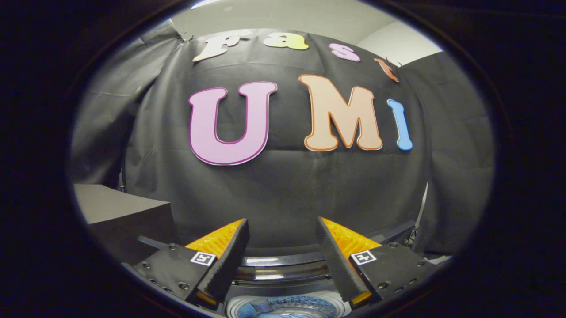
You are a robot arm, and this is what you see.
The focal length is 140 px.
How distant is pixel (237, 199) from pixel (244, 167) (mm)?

109 millimeters

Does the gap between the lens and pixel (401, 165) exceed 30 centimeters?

yes

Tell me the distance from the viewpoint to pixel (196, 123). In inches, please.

14.7 inches

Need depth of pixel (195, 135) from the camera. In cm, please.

37.2 centimeters

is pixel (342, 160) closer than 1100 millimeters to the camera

yes

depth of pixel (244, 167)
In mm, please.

394 millimeters

